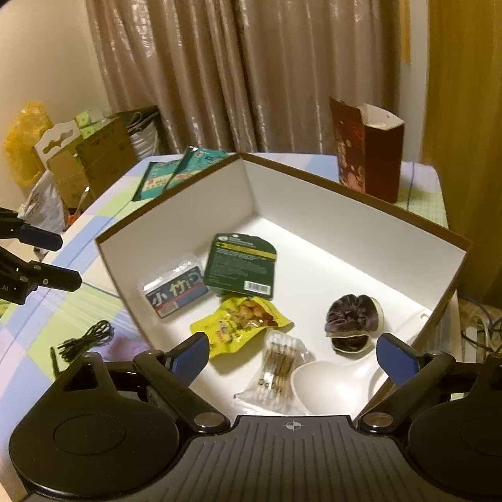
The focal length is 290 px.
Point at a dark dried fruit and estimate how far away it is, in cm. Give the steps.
Position in the image: (352, 317)
Opposite edges: (324, 324), (383, 324)
Size in pixels = 383 − 324 = 59 px
Physical size ≈ 6.1 cm
Distance = focal length × physical size ÷ size in pixels = 290 × 6.1 ÷ 59 = 30.0 cm
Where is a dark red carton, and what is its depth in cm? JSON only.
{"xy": [365, 151], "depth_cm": 38.2}
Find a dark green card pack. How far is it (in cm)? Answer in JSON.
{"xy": [240, 267], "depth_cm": 36.4}
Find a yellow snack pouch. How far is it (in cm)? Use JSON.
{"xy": [240, 321], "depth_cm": 31.2}
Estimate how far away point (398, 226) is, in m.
0.273
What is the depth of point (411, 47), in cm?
59.1
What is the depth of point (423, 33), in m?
0.403
